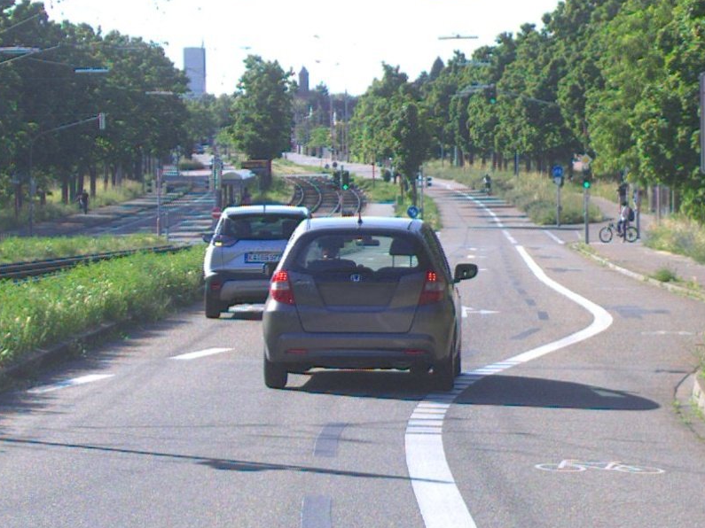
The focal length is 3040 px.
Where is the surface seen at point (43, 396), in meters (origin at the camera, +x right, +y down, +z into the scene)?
(-2.57, 1.10, 25.34)

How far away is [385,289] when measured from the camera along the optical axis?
25.3m

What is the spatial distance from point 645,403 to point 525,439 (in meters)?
5.31

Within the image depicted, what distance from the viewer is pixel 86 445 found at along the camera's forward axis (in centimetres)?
2029

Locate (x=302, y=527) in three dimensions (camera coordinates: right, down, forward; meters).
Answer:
(-0.24, 1.29, 15.03)

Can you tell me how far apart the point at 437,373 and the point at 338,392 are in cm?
97

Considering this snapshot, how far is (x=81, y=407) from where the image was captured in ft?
79.8

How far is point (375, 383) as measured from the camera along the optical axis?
27.7 m

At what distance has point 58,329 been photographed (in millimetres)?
29875

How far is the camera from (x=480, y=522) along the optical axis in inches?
607

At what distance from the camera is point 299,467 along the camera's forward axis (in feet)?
61.1

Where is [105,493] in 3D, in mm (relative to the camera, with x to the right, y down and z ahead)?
(-1373, 1264, 16849)

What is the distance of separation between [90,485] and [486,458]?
3.46 metres

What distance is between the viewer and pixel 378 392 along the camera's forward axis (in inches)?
1034

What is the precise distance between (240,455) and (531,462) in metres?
1.87

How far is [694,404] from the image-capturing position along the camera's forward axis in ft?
85.6
